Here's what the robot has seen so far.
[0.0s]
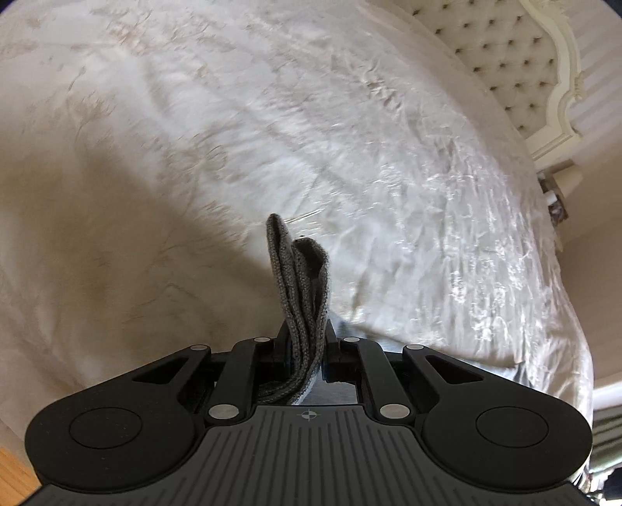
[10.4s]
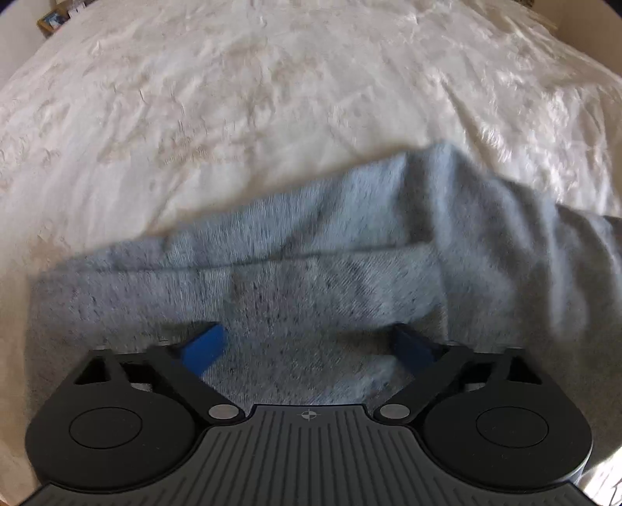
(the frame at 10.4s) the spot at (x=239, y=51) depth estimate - 25 centimeters
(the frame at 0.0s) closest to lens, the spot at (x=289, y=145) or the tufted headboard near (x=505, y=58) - The spot at (x=289, y=145)
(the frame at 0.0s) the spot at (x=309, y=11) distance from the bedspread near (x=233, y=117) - 52 centimeters
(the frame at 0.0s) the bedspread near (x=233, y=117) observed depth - 27 centimeters
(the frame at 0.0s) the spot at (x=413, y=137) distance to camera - 50 centimeters
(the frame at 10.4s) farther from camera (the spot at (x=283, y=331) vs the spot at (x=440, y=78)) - The spot at (x=440, y=78)
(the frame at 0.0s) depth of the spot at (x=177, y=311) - 18 centimeters
